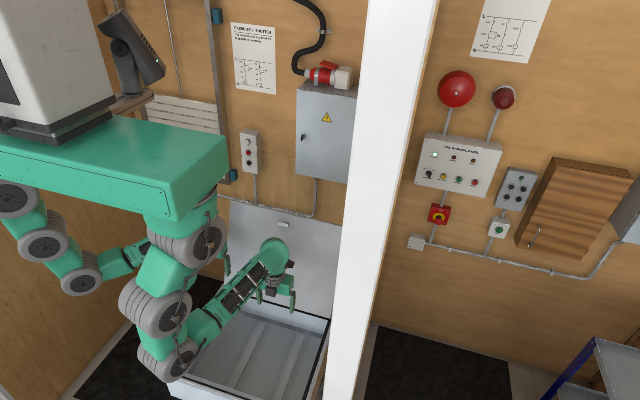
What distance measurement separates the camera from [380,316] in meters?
2.435

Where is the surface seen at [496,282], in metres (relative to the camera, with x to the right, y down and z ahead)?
(0.962, 0.450, 1.999)

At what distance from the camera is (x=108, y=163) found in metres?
0.597

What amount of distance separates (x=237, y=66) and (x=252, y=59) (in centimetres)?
9.0

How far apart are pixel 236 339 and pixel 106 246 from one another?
1.151m

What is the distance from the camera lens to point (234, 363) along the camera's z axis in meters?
1.329

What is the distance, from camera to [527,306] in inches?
79.93

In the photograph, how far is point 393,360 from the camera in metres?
2.261

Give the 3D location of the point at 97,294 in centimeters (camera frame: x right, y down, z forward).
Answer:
(-127.1, 54.0, 209.4)

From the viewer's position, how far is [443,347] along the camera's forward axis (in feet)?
7.712

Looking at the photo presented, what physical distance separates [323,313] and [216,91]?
1158mm

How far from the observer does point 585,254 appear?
1652 mm

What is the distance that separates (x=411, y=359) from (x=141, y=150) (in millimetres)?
2145

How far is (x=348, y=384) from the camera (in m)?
0.759

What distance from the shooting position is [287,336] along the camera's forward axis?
142.9 cm

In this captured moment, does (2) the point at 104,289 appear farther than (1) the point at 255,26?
Yes

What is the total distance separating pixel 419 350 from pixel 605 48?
6.070 ft

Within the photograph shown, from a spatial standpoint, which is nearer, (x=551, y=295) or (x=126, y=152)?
(x=126, y=152)

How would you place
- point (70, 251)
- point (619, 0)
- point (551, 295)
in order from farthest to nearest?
point (551, 295), point (619, 0), point (70, 251)

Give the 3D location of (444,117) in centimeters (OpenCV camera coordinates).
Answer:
(53.7, -35.6, 158.2)

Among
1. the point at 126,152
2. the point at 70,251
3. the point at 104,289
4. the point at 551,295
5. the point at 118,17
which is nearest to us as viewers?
the point at 126,152

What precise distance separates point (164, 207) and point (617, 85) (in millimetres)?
1590
